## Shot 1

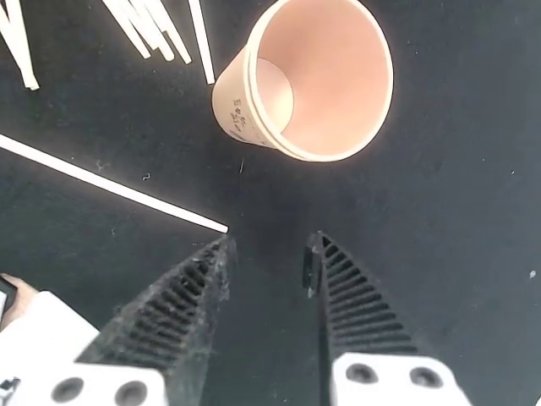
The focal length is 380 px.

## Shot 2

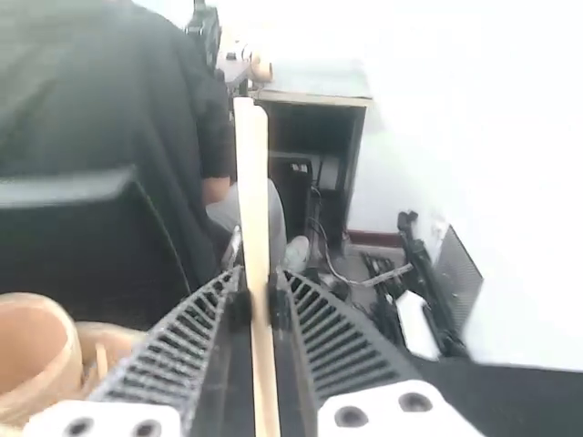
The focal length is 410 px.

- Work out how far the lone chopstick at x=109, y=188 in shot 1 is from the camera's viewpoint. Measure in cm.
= 23.0
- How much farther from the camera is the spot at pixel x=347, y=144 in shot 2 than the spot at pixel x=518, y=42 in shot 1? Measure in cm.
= 93.3
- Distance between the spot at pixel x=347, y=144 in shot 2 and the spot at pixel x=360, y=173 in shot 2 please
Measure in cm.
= 10.7
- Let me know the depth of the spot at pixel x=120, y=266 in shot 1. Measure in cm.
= 23.8
